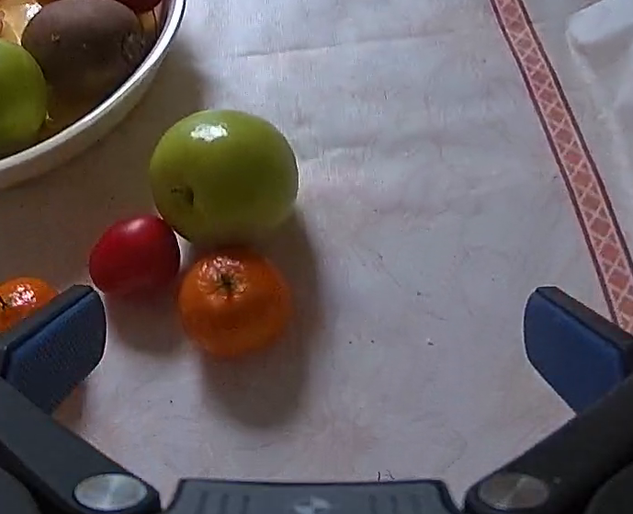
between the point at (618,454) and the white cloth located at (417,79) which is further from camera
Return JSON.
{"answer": "white cloth located at (417,79)"}
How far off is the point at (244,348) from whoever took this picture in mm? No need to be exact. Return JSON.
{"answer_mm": 233}
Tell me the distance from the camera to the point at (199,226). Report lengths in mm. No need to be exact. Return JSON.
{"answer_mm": 244}
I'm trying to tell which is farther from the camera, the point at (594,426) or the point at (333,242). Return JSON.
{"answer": "point at (333,242)"}
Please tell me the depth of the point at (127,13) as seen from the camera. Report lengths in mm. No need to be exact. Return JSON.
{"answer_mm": 293}
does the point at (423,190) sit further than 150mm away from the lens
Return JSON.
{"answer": true}
